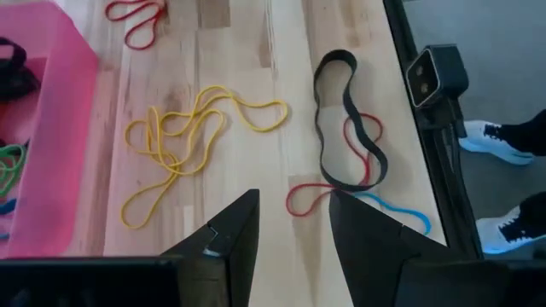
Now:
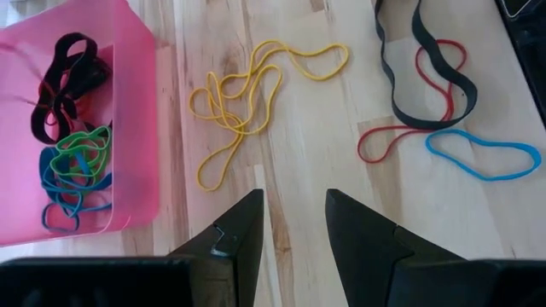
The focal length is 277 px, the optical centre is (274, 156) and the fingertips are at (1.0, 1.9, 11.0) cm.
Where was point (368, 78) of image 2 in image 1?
[302, 136]
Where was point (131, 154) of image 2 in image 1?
[47, 181]
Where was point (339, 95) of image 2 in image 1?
[275, 149]
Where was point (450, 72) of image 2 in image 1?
[369, 143]
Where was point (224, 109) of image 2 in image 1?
[161, 146]
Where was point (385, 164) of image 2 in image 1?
[309, 218]
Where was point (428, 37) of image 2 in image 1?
[354, 109]
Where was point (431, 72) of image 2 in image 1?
[354, 139]
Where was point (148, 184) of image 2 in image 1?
[63, 214]
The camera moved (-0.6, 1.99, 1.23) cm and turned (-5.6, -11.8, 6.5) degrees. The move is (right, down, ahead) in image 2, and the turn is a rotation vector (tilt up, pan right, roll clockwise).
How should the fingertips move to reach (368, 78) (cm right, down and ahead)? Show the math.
Match in image 1: (302, 136)
Lens distortion: small, but the point shifts too little to triangulate reliably
Estimated depth: about 25.9 cm
Right of the camera = (x - centre x) * depth / focal length = (368 - 274) * 25.9 / 277 = 8.8 cm
Down from the camera = (y - centre y) * depth / focal length = (78 - 156) * 25.9 / 277 = -7.3 cm
From the fingertips = (right, down, depth) - fingertips = (8.8, -7.3, 25.9) - (1.0, 1.9, 11.0) = (7.8, -9.2, 14.9) cm
Between the fingers? no
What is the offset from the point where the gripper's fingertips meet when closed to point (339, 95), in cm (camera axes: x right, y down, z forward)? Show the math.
Match in image 1: (275, 149)
Lens distortion: small
Without the rotation = (275, 149) rotated by (5.6, 11.8, -6.5) degrees = (331, 118)
Disparity in y = 118 - 95 = 23 px
Pixels from centre = 118 - 156 = -38 px
Depth = (focal length * move down - pixels from centre * move ahead) / disparity = (277 * 1.99 - (-38) * 1.23) / 23 = (551.23 - (-46.74)) / 23 = 597.97 / 23 = 26.0 cm
Right of the camera = (x - centre x) * depth / focal length = (339 - 274) * 26.0 / 277 = 6.1 cm
Down from the camera = (y - centre y) * depth / focal length = (95 - 156) * 26.0 / 277 = -5.7 cm
From the fingertips = (right, down, depth) - fingertips = (6.1, -5.7, 26.0) - (1.0, 1.9, 11.0) = (5.1, -7.6, 15.0) cm
Between the fingers? no
